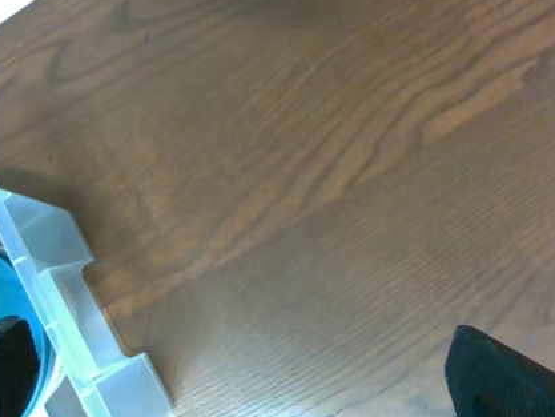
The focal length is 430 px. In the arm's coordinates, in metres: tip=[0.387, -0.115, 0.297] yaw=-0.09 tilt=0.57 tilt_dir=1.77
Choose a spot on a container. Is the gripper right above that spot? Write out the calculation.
Container: pixel (109, 401)
Going straight down, the gripper lands at: (294, 277)
Offset right in the image ≈ -0.126 m
Offset up in the image ≈ -0.084 m
Image right, in the arm's axes = (cos(yaw), sin(yaw)) = (cos(-0.09), sin(-0.09)) = (0.996, -0.090)
Image up, in the arm's axes = (-sin(yaw), cos(yaw)) = (0.090, 0.996)
Move = offset right * image right + offset up * image up = -0.126 * (0.996, -0.090) + (-0.084) * (0.090, 0.996) = (-0.133, -0.072) m
Target = tip + move = (0.387, -0.115) + (-0.133, -0.072) = (0.254, -0.187) m
Distance to move = sqrt((-0.133)^2 + (-0.072)^2) = 0.151 m
Lined up (within 0.02 m)? 0.151 >= 0.02, so no
